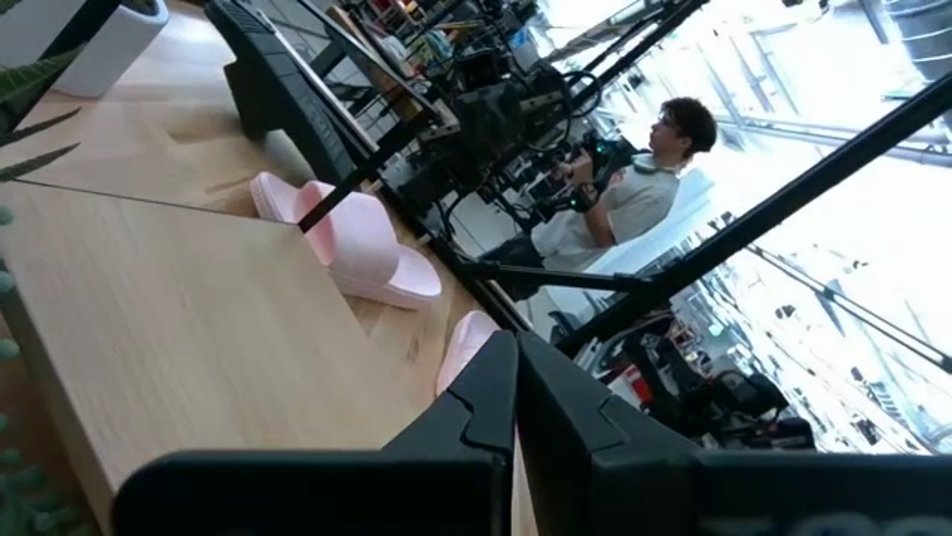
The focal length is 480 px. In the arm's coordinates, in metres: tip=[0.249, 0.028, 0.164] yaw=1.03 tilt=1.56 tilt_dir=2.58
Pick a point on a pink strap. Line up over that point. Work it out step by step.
Pink strap: at (351, 237)
Going straight down, the gripper lands: below the image
Offset right in the image ≈ -0.027 m
Offset up in the image ≈ 0.326 m
Image right, in the arm's axes = (cos(yaw), sin(yaw)) = (cos(1.03), sin(1.03)) = (0.515, 0.857)
Image up, in the arm's axes = (-sin(yaw), cos(yaw)) = (-0.857, 0.515)
Move = offset right · image right + offset up · image up = -0.027 · (0.515, 0.857) + 0.326 · (-0.857, 0.515) = (-0.293, 0.145) m
New position = tip + move = (0.249, 0.028) + (-0.293, 0.145) = (-0.044, 0.173) m
Distance to move = √((-0.293)² + 0.145²) = 0.327 m
Already lined up (within 0.02 m)? 0.327 ≥ 0.02, so no
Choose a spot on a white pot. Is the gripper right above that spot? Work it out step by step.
White pot: at (31, 24)
Going straight down, the gripper lands: below the image
Offset right in the image ≈ -0.248 m
Offset up in the image ≈ 0.222 m
Image right, in the arm's axes = (cos(yaw), sin(yaw)) = (cos(1.03), sin(1.03)) = (0.515, 0.857)
Image up, in the arm's axes = (-sin(yaw), cos(yaw)) = (-0.857, 0.515)
Move = offset right · image right + offset up · image up = -0.248 · (0.515, 0.857) + 0.222 · (-0.857, 0.515) = (-0.318, -0.098) m
New position = tip + move = (0.249, 0.028) + (-0.318, -0.098) = (-0.069, -0.070) m
Distance to move = √((-0.318)² + (-0.098)²) = 0.333 m
Lined up (within 0.02 m)? 0.333 ≥ 0.02, so no
